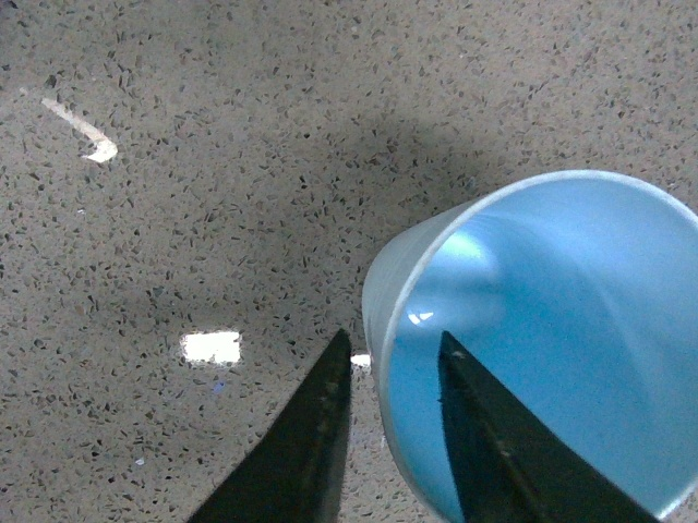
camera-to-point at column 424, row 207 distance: 165 mm
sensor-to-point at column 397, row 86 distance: 160 mm
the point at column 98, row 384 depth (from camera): 150 mm
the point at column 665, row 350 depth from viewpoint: 104 mm
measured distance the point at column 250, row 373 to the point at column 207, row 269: 41 mm
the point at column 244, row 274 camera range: 156 mm
